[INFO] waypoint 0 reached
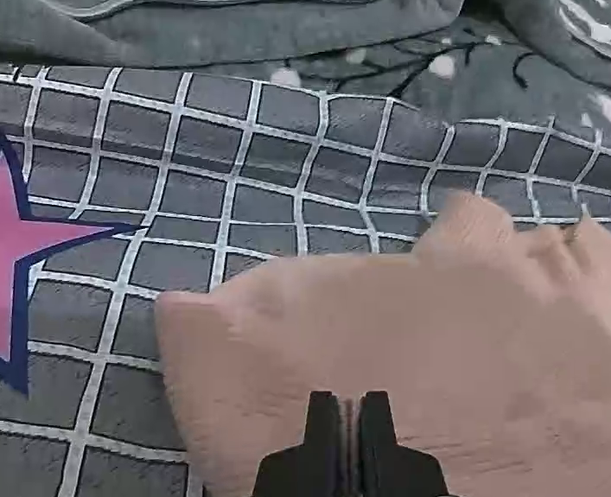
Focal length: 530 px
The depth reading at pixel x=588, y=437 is 6.6 inches.
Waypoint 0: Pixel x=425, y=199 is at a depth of 13.6 inches.
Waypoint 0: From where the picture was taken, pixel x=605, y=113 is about 14.3 inches away.
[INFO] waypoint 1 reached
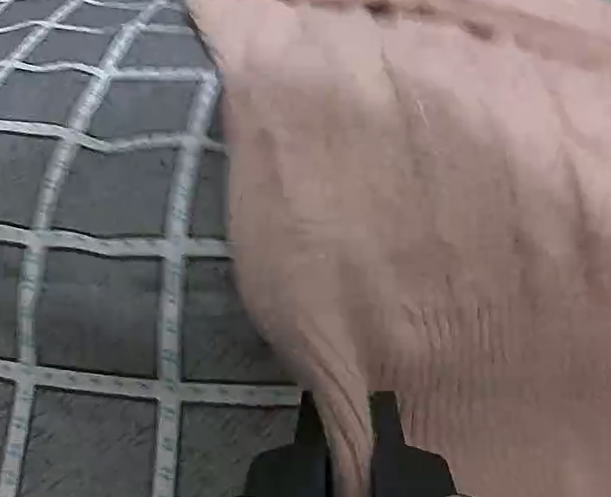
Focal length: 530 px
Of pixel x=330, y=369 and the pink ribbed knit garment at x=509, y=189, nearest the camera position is pixel x=330, y=369.
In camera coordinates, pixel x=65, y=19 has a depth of 8.5 inches.
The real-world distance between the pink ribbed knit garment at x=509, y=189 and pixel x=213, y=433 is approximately 4.2 inches.
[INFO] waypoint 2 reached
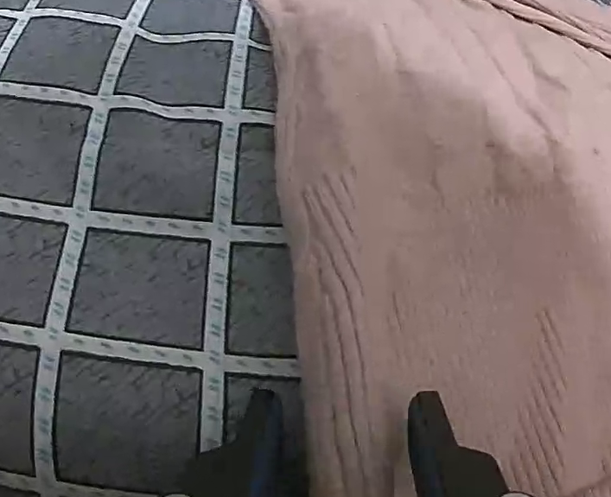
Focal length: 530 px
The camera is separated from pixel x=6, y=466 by 4.3 inches.
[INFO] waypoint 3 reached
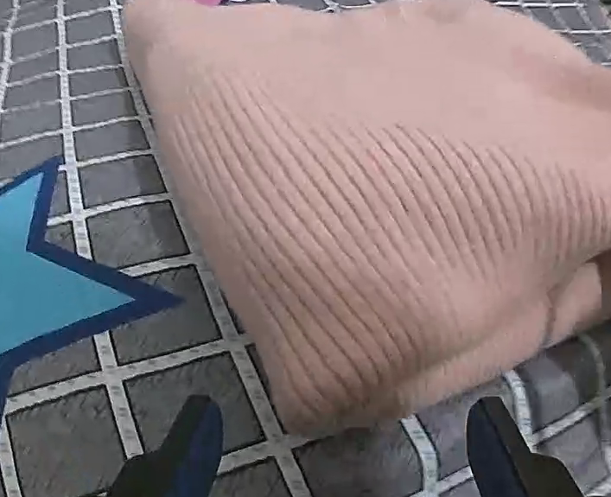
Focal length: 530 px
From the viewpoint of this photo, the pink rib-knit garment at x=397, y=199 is 5.4 inches away.
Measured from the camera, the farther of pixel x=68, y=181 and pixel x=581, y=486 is pixel x=68, y=181.
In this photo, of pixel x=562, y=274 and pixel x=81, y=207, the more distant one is pixel x=81, y=207.
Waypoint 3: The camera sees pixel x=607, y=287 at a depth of 6.7 inches.
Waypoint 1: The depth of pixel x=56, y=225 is 5.7 inches.
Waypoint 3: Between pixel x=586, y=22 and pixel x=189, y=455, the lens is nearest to pixel x=189, y=455.
